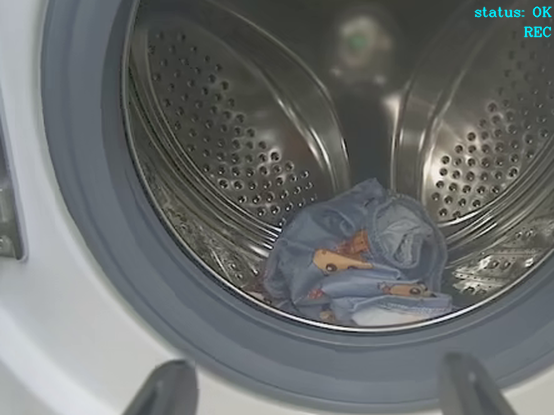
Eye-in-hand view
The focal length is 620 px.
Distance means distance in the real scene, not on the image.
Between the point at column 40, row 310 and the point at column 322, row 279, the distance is 8 inches.
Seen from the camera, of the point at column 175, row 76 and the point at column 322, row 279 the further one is the point at column 175, row 76.
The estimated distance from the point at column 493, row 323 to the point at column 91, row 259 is 9 inches.
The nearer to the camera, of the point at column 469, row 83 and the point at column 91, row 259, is the point at column 91, row 259.
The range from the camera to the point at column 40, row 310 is 13 inches.
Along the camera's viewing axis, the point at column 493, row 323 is 14 inches out.
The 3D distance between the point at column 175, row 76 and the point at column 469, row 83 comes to 10 inches.
